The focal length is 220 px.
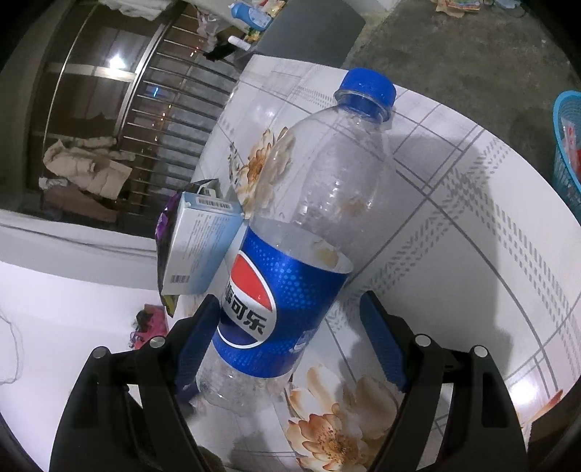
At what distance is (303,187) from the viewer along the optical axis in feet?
0.33

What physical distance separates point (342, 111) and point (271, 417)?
0.24 m

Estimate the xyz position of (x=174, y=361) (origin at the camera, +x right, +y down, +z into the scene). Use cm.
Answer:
(-4.0, 4.3, 6.4)

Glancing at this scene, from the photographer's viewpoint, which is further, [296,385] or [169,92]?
[169,92]

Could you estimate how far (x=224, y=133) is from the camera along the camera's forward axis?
0.35m

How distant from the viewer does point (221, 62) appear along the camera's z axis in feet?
5.21

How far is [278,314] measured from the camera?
10.0 cm

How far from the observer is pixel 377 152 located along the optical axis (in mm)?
108

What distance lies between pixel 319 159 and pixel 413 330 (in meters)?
0.10

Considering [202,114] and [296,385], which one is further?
[202,114]

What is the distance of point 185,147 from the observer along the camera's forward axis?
2.05 metres

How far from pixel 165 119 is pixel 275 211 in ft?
7.75

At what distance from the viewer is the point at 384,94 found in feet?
0.33

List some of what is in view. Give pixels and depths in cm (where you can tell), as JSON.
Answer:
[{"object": "blue screw cap", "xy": [367, 89], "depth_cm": 9.7}, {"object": "purple foil bag", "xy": [163, 232], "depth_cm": 22.3}, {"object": "clear plastic bottle", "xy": [312, 225]}, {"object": "table", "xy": [472, 225], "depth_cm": 7.7}, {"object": "blue basket", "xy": [565, 145]}]

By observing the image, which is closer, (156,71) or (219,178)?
(219,178)

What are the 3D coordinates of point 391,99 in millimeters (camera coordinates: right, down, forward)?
(61, -83, 103)

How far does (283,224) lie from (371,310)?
0.186 ft

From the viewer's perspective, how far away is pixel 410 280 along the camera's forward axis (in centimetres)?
9.8
